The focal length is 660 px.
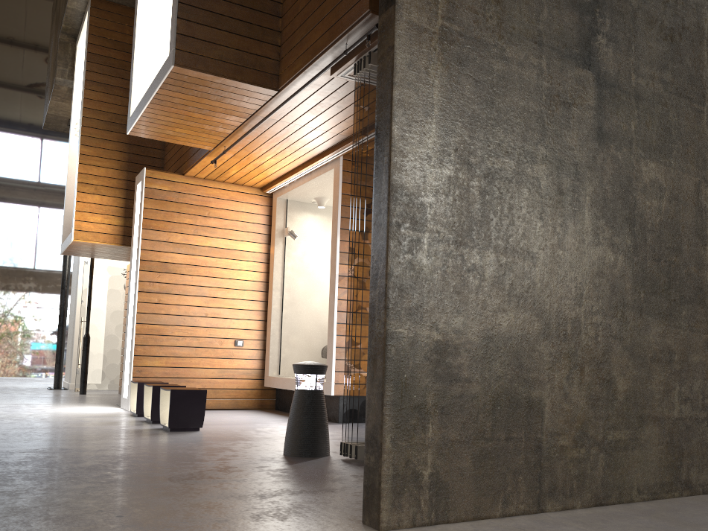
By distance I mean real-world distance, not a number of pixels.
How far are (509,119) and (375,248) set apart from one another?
1.00m

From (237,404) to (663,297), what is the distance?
6.24 m

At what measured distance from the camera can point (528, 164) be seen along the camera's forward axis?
11.0 ft

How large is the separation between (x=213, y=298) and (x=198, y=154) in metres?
1.89

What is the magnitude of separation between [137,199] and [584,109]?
21.7 ft

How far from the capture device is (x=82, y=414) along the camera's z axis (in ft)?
24.5

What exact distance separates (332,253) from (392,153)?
460 centimetres

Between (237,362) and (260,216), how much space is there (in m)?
2.04

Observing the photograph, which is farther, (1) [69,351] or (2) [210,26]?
(1) [69,351]

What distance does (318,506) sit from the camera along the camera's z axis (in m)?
3.15

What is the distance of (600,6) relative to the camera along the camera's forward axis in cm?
374

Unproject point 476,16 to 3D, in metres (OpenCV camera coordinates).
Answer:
(0.60, -1.21, 3.28)

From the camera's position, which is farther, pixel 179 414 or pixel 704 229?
pixel 179 414

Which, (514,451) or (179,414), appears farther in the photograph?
(179,414)

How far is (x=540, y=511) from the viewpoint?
3.15 metres

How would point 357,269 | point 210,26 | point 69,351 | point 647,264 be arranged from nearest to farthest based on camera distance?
point 647,264 → point 357,269 → point 210,26 → point 69,351

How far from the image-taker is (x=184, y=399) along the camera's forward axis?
6105mm

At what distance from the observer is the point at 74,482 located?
11.6 feet

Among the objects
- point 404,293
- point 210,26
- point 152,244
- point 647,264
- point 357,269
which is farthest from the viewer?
point 152,244

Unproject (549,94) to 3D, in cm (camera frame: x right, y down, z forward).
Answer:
(102, -89, 347)

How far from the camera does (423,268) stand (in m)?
2.96

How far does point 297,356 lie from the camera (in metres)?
9.07

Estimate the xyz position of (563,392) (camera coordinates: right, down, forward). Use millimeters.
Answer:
(1065, 642, 3305)
